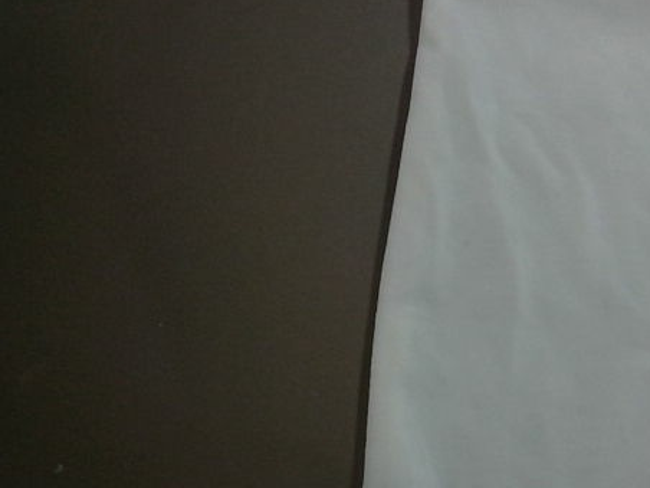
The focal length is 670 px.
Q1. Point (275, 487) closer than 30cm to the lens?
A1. Yes.

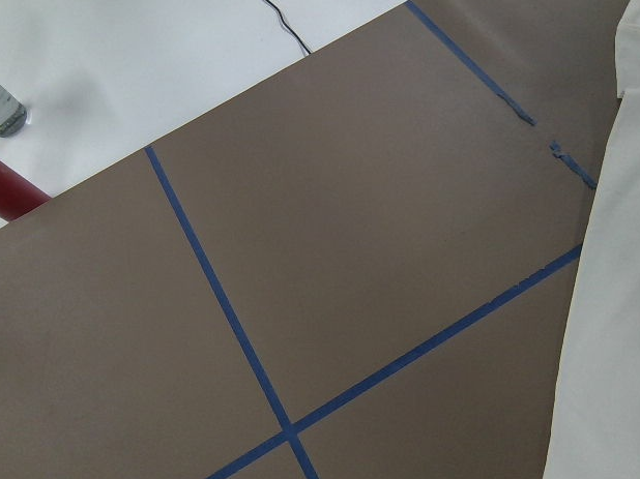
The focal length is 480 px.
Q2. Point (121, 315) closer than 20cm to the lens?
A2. No.

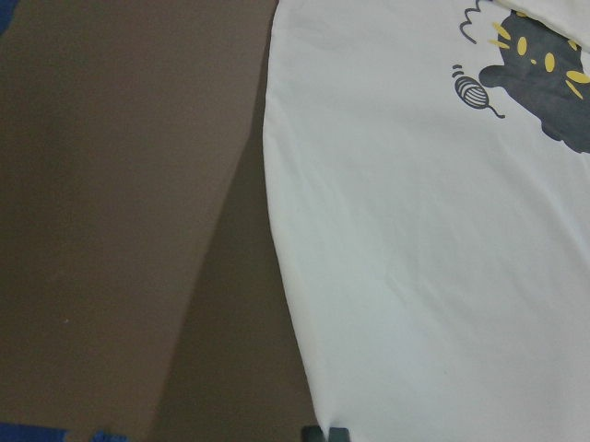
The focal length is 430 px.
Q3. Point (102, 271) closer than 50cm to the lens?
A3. Yes.

